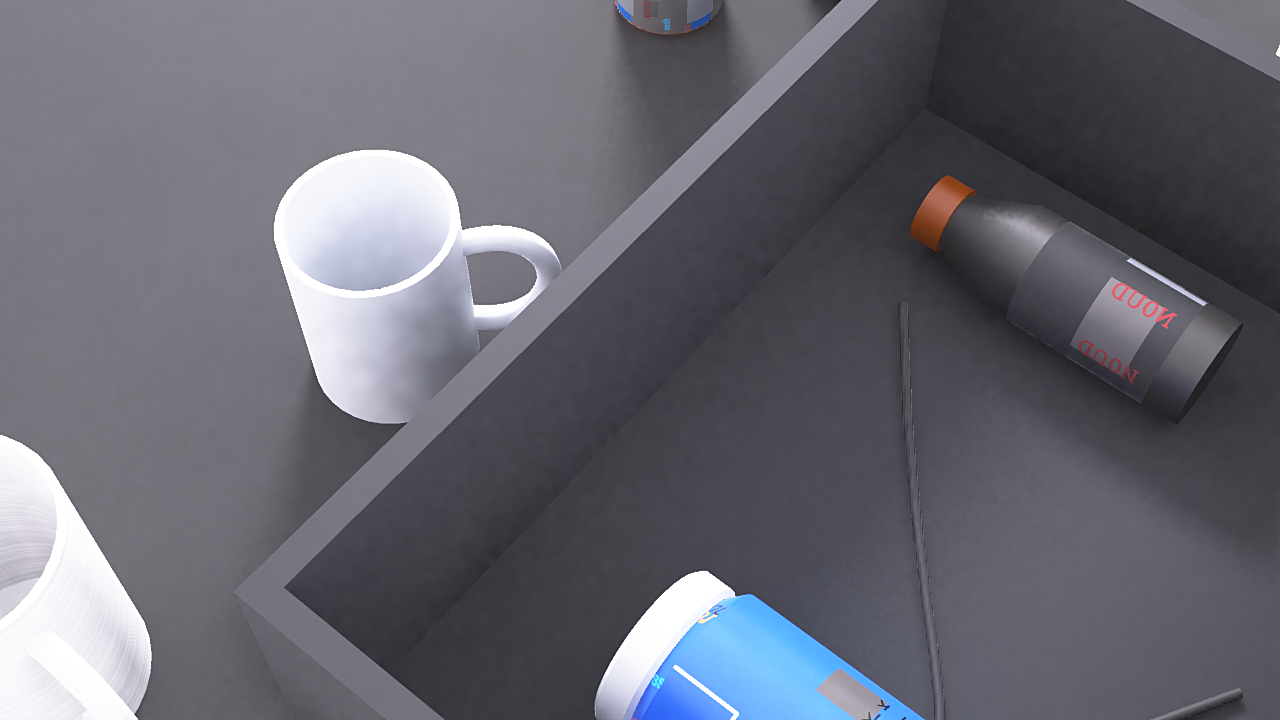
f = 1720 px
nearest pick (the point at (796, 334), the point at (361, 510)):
the point at (361, 510)
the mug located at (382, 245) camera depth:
27.9 in
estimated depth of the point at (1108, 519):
26.4 in
